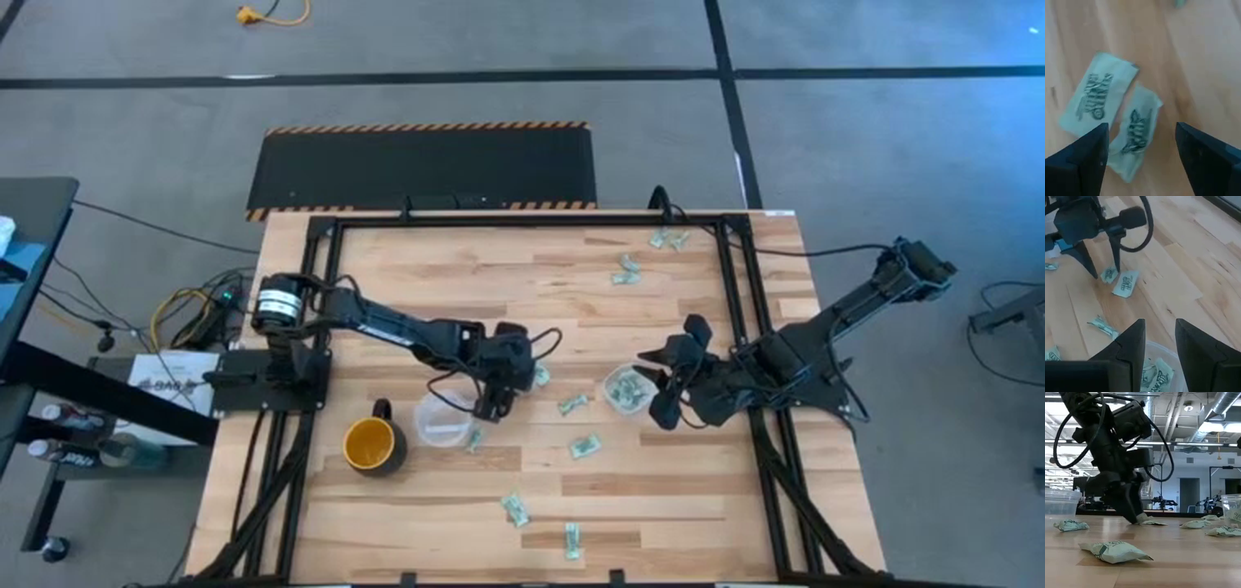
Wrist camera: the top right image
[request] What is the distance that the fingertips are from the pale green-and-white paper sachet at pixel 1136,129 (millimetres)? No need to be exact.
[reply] 8 millimetres
